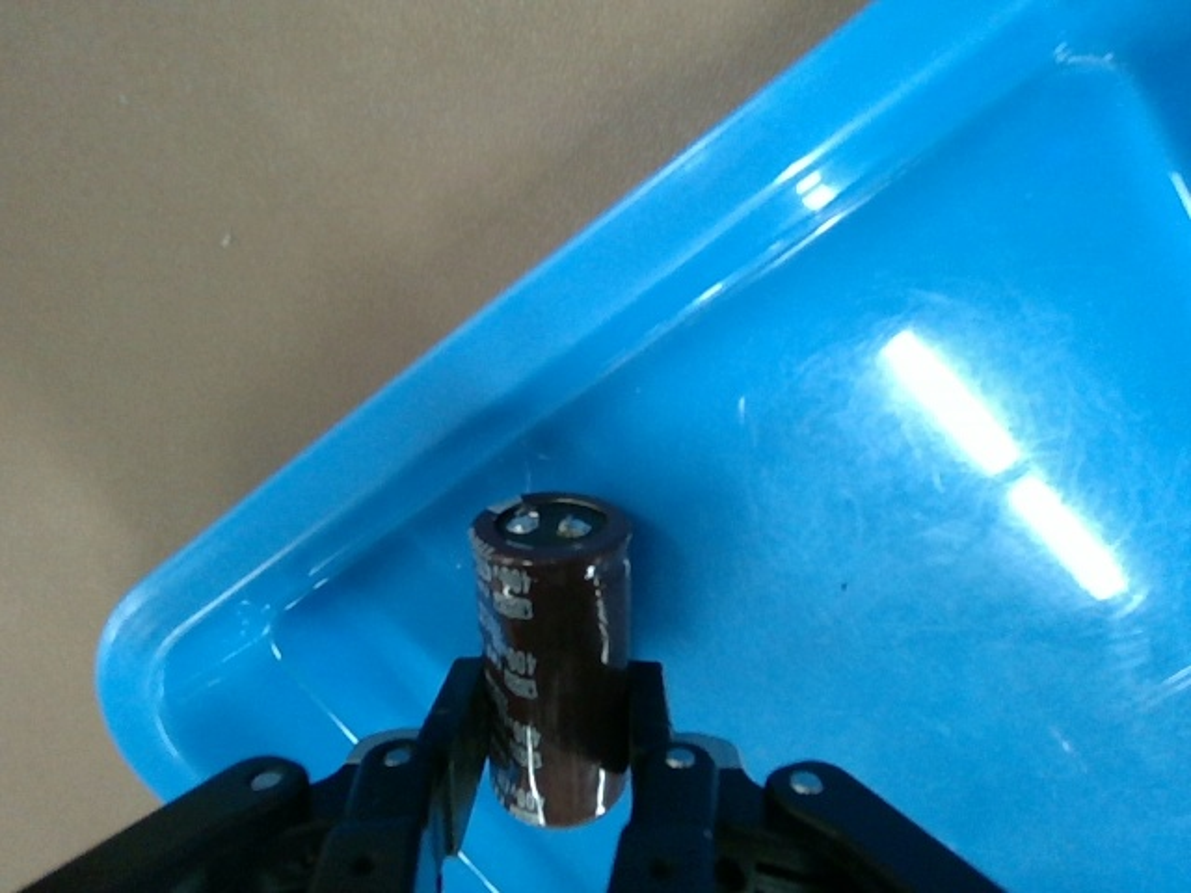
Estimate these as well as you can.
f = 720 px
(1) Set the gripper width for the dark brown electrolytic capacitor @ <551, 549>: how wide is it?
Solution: 2.7 cm
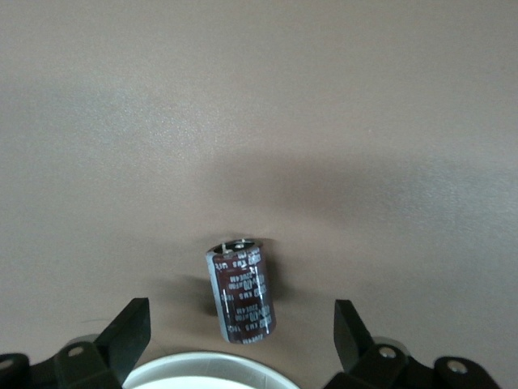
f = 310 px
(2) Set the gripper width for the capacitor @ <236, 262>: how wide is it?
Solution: 2.7 cm
